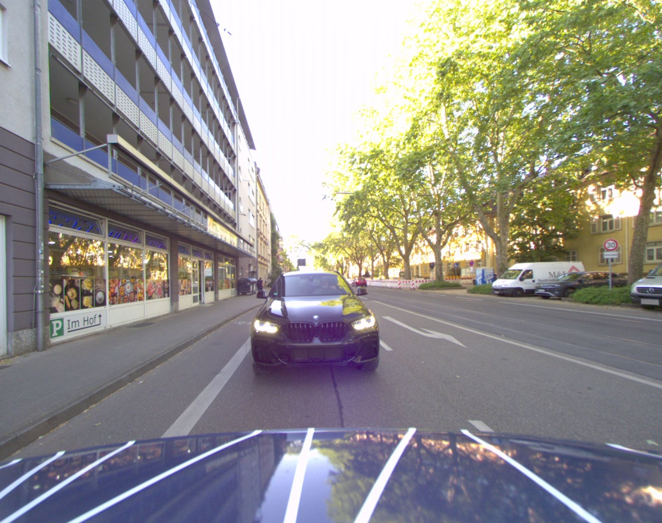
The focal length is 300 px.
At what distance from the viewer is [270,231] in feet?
176

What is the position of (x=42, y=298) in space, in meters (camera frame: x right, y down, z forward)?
(-5.60, 0.70, 5.38)

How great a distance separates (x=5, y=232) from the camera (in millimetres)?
4765

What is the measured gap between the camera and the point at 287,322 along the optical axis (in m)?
4.19

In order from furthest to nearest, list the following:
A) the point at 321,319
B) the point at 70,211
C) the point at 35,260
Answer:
the point at 70,211
the point at 35,260
the point at 321,319

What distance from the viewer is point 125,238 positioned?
9.77 metres

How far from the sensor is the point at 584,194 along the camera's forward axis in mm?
31468

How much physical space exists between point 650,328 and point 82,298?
596 inches

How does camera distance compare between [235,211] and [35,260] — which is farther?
[235,211]

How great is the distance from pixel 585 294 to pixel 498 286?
5642 mm

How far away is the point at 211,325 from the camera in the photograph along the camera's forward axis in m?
9.70

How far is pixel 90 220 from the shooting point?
7023mm

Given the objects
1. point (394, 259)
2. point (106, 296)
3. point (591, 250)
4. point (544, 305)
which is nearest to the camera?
point (106, 296)

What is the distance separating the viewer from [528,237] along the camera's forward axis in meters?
32.6

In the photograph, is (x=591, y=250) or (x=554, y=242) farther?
(x=554, y=242)

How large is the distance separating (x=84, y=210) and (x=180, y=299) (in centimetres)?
643

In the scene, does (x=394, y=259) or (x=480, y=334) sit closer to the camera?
(x=480, y=334)

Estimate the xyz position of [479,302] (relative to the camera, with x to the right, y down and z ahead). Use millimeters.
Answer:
(8323, 2380, 17499)

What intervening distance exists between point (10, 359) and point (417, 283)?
41.5m

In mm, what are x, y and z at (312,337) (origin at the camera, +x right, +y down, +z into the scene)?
(-263, 1002, 3870)

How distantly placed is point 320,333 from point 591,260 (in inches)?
1427

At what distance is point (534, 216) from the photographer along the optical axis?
30580 mm

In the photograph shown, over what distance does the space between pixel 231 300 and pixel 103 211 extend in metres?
13.0
